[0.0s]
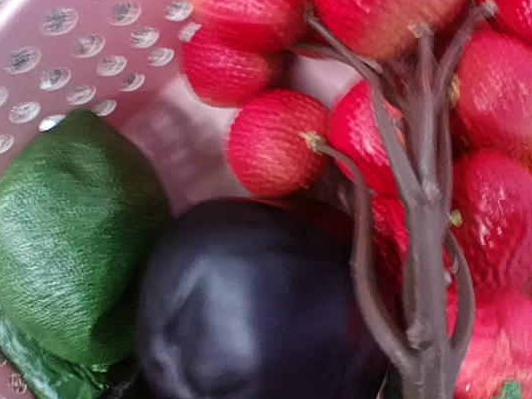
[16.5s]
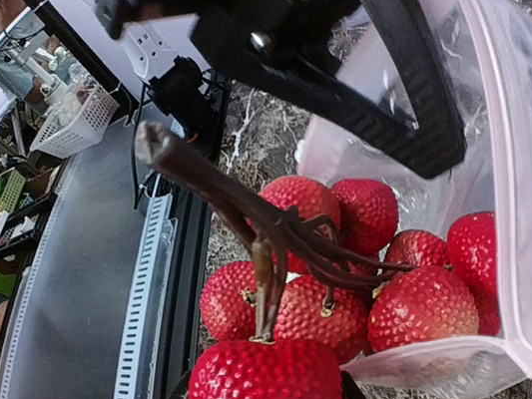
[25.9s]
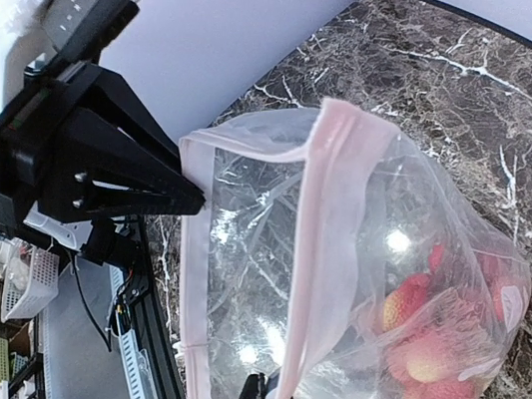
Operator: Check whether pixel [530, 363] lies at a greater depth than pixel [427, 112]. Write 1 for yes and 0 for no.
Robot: 0
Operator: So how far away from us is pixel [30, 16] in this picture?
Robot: The depth of pixel [30, 16] is 0.085 meters.
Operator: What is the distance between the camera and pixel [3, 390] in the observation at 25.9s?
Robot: Along the camera's viewing axis, pixel [3, 390] in the observation at 25.9s is 0.736 meters out.
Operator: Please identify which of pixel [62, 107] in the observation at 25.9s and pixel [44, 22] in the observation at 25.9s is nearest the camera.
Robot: Between pixel [62, 107] in the observation at 25.9s and pixel [44, 22] in the observation at 25.9s, the one closer to the camera is pixel [44, 22] in the observation at 25.9s.
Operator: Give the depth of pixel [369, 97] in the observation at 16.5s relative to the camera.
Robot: Pixel [369, 97] in the observation at 16.5s is at a depth of 0.096 meters.
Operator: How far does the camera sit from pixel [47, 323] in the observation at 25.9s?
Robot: Relative to the camera, pixel [47, 323] in the observation at 25.9s sits at a depth of 0.770 meters.
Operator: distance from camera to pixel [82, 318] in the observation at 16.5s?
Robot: Seen from the camera, pixel [82, 318] in the observation at 16.5s lies at a depth of 0.464 meters.
